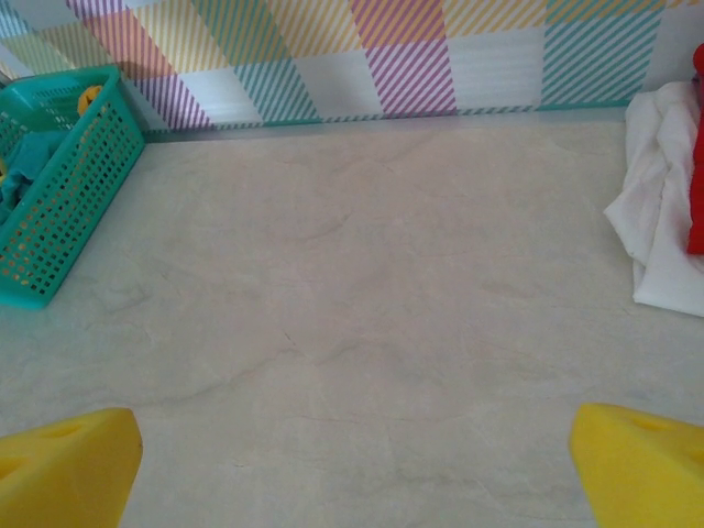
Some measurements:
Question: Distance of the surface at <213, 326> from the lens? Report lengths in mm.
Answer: That's 433 millimetres.

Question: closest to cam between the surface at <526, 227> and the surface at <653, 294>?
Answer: The closer one is the surface at <653, 294>.

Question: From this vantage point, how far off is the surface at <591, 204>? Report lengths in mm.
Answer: It's 366 millimetres away.

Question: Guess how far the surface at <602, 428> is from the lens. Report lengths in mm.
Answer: Depth: 82 millimetres.

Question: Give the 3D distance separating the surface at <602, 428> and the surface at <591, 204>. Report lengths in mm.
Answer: It's about 337 millimetres.

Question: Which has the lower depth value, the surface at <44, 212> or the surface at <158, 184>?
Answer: the surface at <44, 212>

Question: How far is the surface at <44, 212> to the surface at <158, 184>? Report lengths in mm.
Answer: They're about 138 millimetres apart.

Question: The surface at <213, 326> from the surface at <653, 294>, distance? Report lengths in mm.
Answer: roughly 376 millimetres

